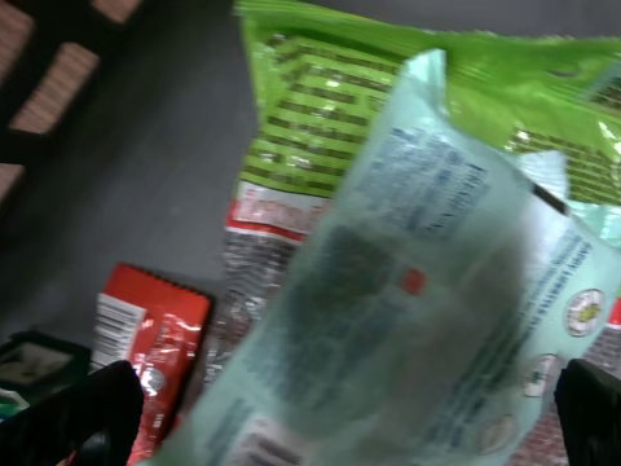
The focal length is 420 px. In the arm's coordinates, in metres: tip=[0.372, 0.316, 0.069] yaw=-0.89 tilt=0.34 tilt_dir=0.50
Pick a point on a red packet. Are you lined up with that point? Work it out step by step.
Red packet: at (150, 311)
Going straight down, the gripper lands at: (339, 314)
Error right in the image ≈ -0.061 m
Error up in the image ≈ 0.004 m
Image right, in the arm's axes = (cos(yaw), sin(yaw)) = (cos(-0.89), sin(-0.89)) = (0.629, -0.777)
Image up, in the arm's axes = (-sin(yaw), cos(yaw)) = (0.777, 0.629)
Move = error right * image right + error up * image up = -0.061 * (0.629, -0.777) + 0.004 * (0.777, 0.629) = (-0.035, 0.050) m
Goal = tip + move = (0.372, 0.316) + (-0.035, 0.050) = (0.337, 0.366) m
Length of the move = sqrt((-0.035)^2 + 0.050^2) = 0.061 m
Lined up (within 0.02 m)? 0.061 >= 0.02, so no
